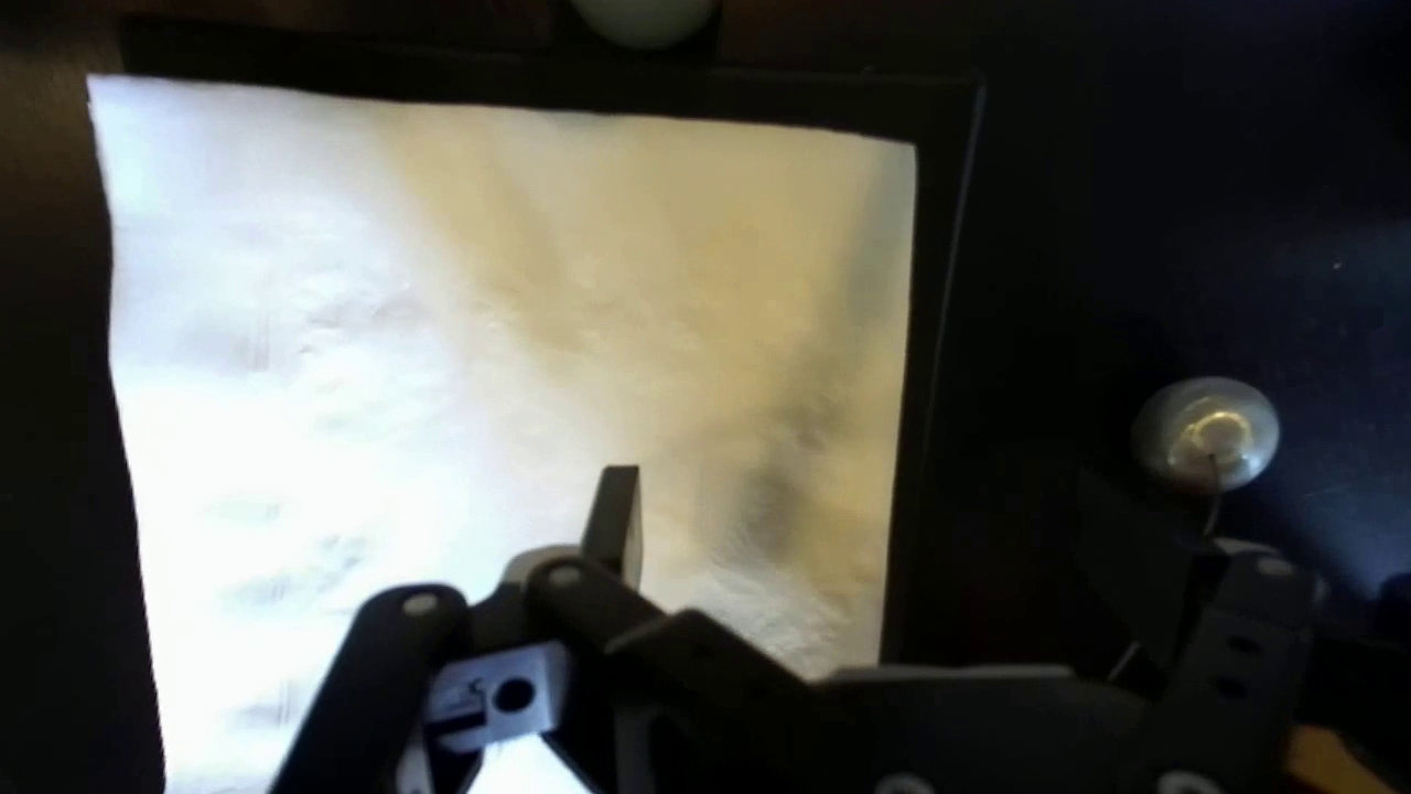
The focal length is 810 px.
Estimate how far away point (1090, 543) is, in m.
0.156
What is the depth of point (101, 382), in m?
0.266
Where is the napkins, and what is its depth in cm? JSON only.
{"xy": [495, 277], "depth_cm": 17.1}
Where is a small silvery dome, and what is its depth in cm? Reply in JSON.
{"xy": [1207, 435], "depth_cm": 25.2}
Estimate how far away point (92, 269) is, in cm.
25.7
